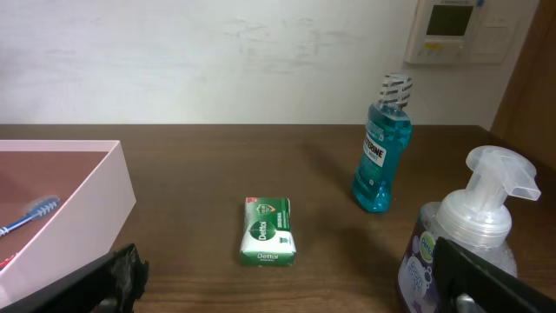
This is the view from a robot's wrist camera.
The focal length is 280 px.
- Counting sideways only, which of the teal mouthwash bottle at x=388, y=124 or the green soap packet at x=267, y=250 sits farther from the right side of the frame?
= the green soap packet
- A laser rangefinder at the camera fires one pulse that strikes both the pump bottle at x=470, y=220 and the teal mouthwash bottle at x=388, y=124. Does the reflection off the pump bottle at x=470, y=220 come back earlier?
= yes
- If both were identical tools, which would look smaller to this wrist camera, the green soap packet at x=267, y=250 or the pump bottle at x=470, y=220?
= the green soap packet
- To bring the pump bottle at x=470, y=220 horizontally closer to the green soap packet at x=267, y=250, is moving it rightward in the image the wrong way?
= yes
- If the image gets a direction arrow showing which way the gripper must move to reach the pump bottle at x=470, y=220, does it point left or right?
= right
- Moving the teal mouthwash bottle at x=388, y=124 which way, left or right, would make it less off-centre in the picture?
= left
